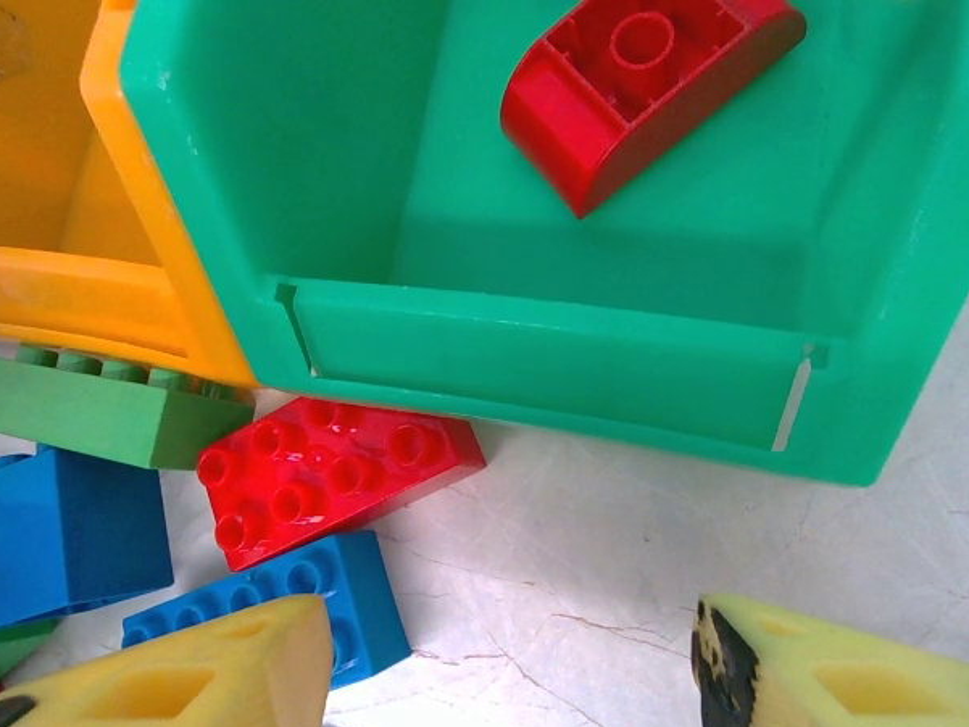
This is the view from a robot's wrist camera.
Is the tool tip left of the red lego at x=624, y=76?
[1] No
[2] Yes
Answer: 2
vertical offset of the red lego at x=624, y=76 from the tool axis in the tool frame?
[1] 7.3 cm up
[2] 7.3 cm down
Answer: 1
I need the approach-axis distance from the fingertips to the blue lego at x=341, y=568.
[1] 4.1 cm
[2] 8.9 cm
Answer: 1
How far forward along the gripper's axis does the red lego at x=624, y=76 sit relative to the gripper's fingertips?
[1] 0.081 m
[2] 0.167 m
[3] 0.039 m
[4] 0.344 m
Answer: 1
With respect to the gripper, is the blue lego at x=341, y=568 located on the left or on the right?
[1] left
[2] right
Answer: 1
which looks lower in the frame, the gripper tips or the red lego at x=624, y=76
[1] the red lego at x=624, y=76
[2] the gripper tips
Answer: 2
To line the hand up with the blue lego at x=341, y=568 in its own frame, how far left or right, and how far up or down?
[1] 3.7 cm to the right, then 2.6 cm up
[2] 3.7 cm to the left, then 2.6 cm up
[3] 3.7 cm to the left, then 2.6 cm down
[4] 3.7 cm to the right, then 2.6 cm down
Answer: 3
